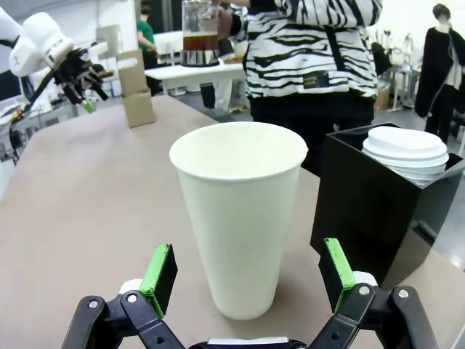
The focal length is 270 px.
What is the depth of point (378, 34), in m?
4.463
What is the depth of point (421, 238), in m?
0.203
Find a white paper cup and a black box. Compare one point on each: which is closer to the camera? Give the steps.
White paper cup: pixel (237, 167), depth: about 22.1 cm
Black box: pixel (386, 219), depth: about 19.0 cm
Compare the depths: 19.0 < 22.1
Answer: black box
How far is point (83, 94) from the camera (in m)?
0.573
